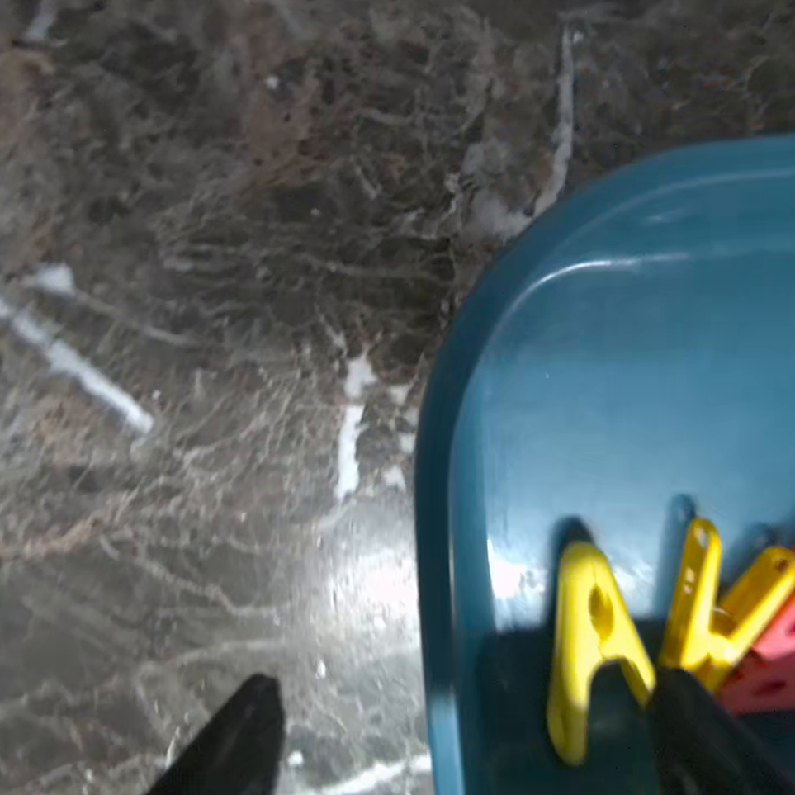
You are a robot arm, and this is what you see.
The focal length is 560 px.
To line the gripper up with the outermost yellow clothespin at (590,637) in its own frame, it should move 3.6 centimeters right and 4.1 centimeters down.
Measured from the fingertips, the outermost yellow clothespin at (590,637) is 7.1 centimeters away.
